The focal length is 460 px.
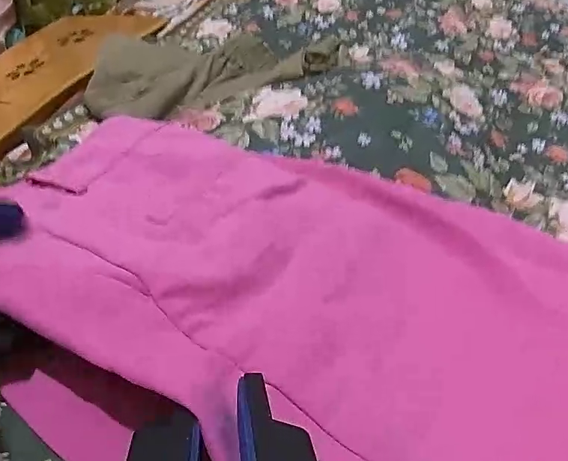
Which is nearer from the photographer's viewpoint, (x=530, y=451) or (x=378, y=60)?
(x=530, y=451)

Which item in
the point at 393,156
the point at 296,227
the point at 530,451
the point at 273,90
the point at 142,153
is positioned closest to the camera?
the point at 530,451

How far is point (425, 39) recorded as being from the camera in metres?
0.601

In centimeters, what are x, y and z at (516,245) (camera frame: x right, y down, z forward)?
(13.5, 0.6, 24.4)

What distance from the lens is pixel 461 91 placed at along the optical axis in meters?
0.415

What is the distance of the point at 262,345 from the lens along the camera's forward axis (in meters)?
0.174

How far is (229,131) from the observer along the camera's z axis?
0.349m

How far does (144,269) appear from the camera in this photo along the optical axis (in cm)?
18.7

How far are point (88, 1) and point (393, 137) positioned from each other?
1.528m

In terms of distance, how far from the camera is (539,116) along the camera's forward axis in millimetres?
421

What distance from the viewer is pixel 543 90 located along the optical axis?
17.92 inches

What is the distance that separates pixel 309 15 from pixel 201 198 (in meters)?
0.534

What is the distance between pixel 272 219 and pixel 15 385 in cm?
14.3

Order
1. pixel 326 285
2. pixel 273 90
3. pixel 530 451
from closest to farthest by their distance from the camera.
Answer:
pixel 530 451 < pixel 326 285 < pixel 273 90

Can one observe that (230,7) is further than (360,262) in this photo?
Yes

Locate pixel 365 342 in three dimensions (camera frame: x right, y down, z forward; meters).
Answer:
(0.035, 0.046, 0.188)

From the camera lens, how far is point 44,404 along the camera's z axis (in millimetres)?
129

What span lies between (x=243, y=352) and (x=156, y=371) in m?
0.046

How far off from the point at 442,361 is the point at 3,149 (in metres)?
0.641

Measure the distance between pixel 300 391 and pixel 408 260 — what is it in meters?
0.101

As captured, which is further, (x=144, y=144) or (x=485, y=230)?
(x=144, y=144)

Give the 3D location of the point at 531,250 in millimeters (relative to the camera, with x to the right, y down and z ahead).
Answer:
(144, 8, 241)

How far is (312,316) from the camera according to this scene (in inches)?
7.56
